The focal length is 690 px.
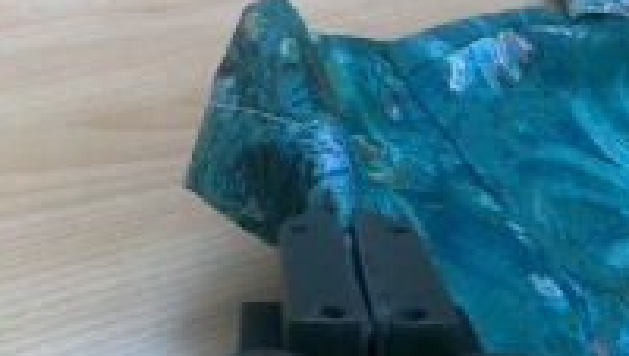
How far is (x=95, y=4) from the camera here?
230 mm

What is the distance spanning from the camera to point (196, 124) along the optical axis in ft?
0.670

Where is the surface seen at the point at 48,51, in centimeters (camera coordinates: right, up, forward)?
(-8.3, 3.9, 21.3)

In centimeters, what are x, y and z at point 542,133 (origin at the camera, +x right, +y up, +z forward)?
(6.6, 1.2, 20.3)

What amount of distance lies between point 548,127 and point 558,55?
0.076 feet

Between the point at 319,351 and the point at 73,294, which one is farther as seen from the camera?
the point at 73,294

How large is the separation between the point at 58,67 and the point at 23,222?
0.187 feet

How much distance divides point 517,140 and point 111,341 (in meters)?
0.125

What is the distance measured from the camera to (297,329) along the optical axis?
78 mm

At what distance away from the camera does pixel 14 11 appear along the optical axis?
0.222 metres

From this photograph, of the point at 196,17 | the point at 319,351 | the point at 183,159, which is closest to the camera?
the point at 319,351

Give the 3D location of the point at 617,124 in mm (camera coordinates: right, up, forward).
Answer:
(89, 15, 208)

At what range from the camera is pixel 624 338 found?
17.1 centimetres

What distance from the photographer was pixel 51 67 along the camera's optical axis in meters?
0.209

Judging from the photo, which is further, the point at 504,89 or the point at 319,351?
the point at 504,89

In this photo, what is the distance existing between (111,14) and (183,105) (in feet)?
0.154

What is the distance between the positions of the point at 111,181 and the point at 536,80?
5.03 inches

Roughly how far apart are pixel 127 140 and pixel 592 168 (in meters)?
0.134

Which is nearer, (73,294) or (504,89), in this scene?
(73,294)

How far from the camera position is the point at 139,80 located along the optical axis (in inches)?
8.34

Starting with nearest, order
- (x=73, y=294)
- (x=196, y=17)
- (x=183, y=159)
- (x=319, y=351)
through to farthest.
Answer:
(x=319, y=351) < (x=73, y=294) < (x=183, y=159) < (x=196, y=17)

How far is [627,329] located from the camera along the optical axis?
0.568 feet

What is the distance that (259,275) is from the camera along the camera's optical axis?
17.6cm
